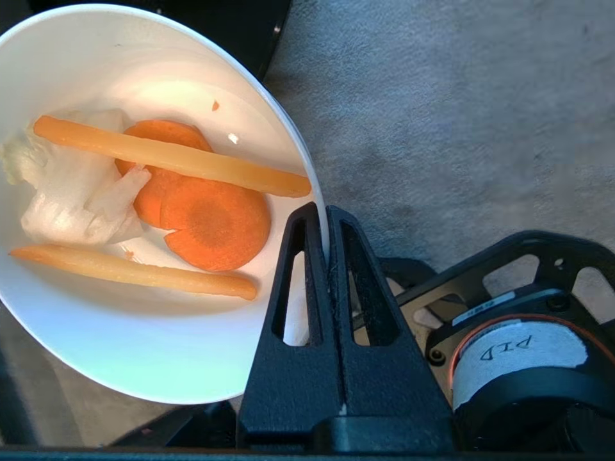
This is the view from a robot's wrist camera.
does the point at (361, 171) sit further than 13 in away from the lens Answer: Yep
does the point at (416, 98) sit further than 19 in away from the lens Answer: Yep
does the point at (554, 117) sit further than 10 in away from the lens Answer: Yep
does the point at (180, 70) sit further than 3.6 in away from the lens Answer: Yep
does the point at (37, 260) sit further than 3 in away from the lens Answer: Yep
